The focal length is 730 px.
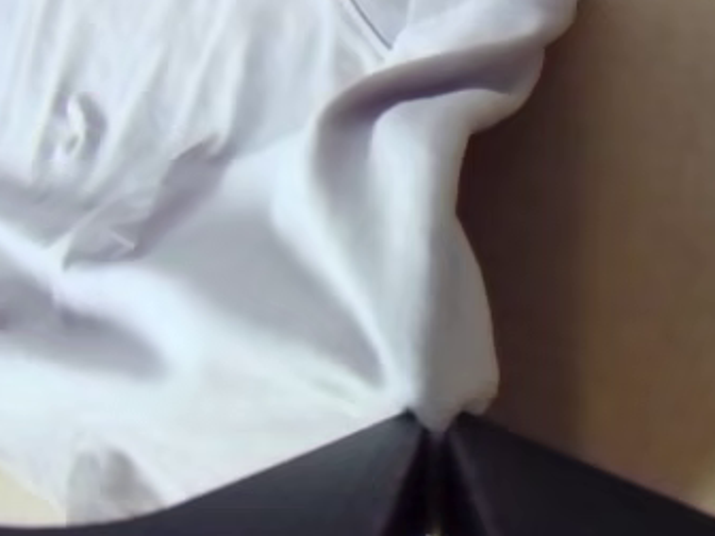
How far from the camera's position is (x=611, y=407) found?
17.5 cm

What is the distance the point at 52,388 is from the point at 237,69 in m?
0.133

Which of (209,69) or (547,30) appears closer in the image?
(547,30)

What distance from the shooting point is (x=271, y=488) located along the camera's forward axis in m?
0.069

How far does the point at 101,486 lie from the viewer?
250 millimetres

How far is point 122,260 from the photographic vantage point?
23.2cm

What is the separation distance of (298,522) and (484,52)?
13.7 centimetres

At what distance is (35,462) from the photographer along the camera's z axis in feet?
0.899

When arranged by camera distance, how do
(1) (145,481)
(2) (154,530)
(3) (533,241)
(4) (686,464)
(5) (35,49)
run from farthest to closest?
(5) (35,49), (1) (145,481), (3) (533,241), (4) (686,464), (2) (154,530)

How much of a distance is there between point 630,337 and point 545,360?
2.3 centimetres

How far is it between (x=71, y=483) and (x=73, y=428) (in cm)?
2.6

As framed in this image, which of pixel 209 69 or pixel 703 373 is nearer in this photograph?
pixel 703 373

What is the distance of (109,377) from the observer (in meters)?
0.229

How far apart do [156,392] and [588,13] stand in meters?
0.170

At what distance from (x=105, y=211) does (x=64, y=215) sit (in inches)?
1.22

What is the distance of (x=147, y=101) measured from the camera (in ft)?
0.899

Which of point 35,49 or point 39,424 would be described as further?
point 35,49

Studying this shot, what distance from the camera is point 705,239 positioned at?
16.6 centimetres

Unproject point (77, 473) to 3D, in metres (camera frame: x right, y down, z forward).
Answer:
(-0.108, 0.078, 0.258)

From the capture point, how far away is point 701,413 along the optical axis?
16.3cm

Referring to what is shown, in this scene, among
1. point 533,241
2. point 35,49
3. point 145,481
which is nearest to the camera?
point 533,241

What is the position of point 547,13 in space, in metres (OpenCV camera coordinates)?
(0.049, -0.066, 0.177)

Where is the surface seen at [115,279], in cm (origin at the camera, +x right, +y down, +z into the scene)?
(-7.9, 0.4, 23.0)
